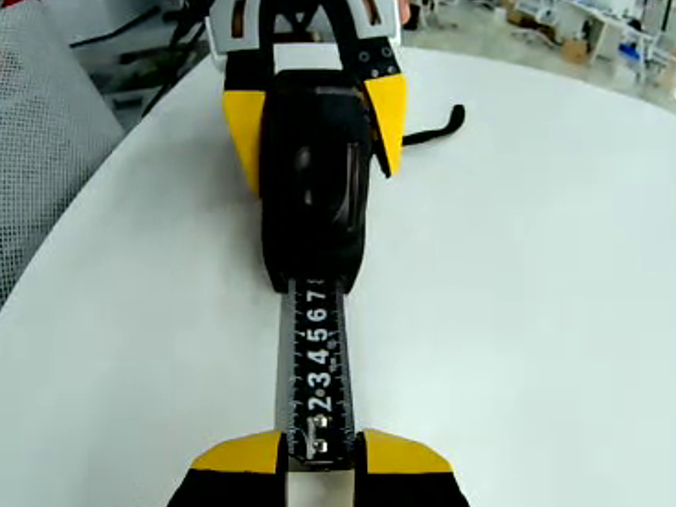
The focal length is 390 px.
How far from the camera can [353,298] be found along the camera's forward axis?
18.1 centimetres

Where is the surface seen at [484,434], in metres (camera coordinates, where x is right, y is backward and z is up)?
(0.058, -0.136, -0.072)

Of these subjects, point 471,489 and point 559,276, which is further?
point 559,276

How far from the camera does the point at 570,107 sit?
388 millimetres

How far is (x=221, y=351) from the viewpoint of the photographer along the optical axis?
15.8cm

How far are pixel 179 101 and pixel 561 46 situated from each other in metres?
4.360

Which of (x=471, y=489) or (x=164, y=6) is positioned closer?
(x=471, y=489)

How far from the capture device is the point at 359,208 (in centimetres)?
15.9

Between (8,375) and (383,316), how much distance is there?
18.7 centimetres

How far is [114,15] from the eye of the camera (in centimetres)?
83.8

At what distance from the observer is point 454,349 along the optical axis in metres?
0.164

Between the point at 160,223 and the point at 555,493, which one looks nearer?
the point at 555,493

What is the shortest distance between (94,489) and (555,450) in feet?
0.602

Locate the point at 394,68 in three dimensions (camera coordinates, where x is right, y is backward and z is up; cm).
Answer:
(2.9, -17.9, 9.3)

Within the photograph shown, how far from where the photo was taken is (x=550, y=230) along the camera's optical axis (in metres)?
0.223

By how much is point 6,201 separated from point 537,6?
487.8cm

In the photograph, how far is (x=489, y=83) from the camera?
405mm

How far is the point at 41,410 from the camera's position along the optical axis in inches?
4.89

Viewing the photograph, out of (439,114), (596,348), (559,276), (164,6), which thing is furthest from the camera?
(164,6)

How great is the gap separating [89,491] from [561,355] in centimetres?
21.3

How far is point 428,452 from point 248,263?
0.433 ft

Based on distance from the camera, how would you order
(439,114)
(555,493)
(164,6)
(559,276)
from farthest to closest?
(164,6) > (439,114) > (559,276) > (555,493)

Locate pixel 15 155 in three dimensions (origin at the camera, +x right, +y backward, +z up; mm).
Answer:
(-222, -194, 66)
